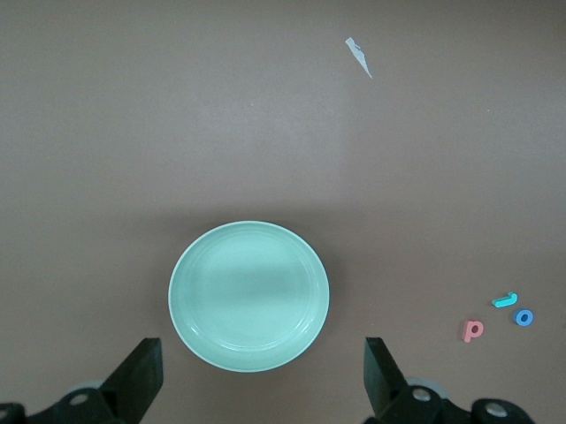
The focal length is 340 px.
check: width of the green plate < 30 centimeters? (yes/no)
yes

